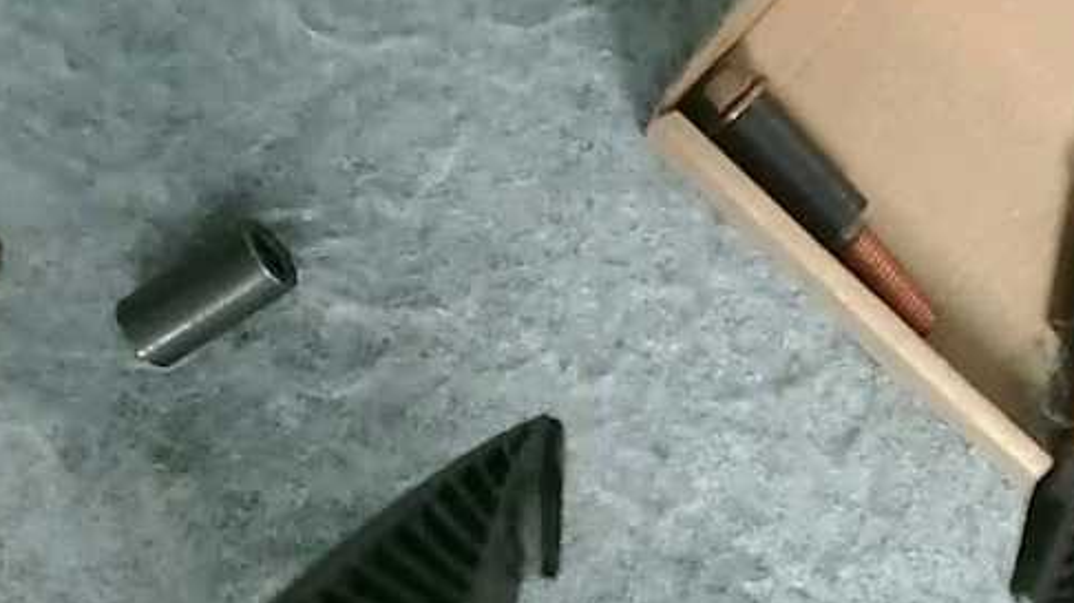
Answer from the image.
the sleeve at [206, 294] grip opening: 0.7 inches
measured depth of the sleeve at [206, 294]: 8.3 inches
